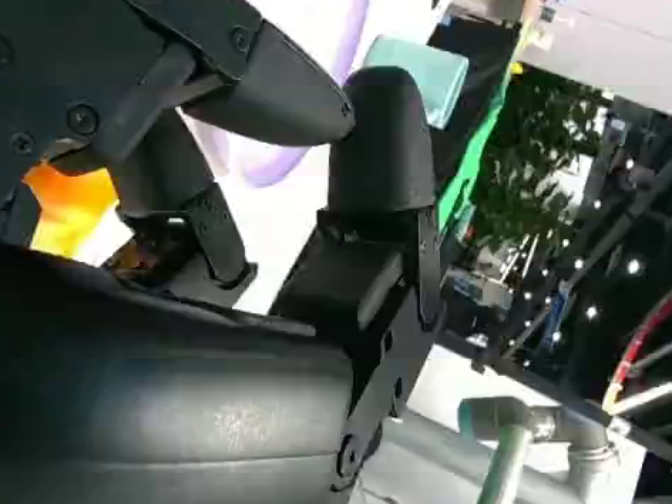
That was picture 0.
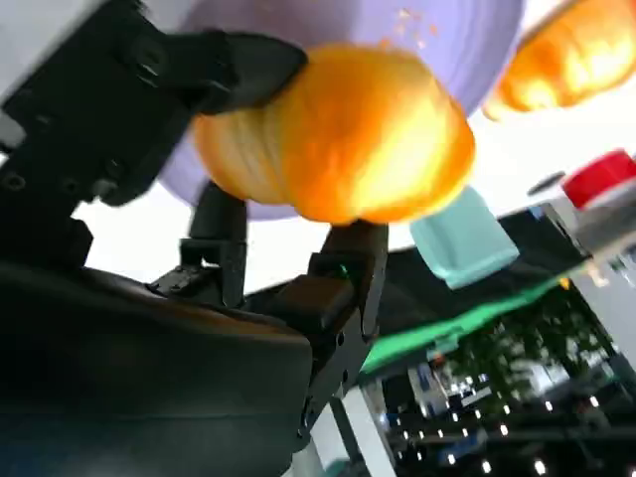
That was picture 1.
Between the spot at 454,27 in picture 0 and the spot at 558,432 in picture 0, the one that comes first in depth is the spot at 454,27 in picture 0.
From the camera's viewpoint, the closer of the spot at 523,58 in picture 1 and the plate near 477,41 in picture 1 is the plate near 477,41 in picture 1.
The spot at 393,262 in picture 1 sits three feet from the camera.
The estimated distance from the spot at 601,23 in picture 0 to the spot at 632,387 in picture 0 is twelve feet.
